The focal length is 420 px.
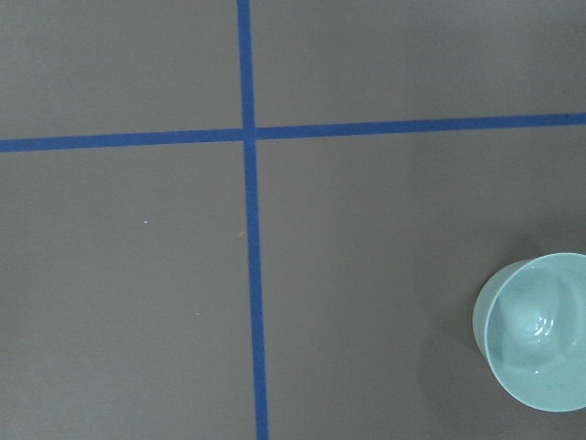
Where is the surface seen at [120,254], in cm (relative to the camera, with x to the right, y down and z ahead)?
(-14.1, 2.7, 34.7)

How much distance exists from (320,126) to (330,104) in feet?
0.063

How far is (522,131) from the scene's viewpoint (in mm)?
357

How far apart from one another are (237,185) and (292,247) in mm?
68

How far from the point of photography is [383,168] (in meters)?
0.353

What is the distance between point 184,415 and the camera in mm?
352

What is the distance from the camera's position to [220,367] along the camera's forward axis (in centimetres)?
35.2

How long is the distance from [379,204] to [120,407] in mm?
272

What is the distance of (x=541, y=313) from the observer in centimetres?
35.6

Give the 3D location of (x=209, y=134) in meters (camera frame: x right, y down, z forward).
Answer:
(-0.068, -0.072, 0.347)

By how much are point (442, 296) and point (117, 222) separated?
0.906ft

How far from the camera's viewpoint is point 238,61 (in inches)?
13.65

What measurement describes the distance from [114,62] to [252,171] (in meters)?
0.141

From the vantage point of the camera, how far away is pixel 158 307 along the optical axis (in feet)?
1.145

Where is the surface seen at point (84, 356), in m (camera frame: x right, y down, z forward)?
(-0.171, 0.110, 0.348)

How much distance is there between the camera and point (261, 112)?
348 mm

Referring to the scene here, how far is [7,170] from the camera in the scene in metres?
0.342

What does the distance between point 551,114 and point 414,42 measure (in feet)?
0.431
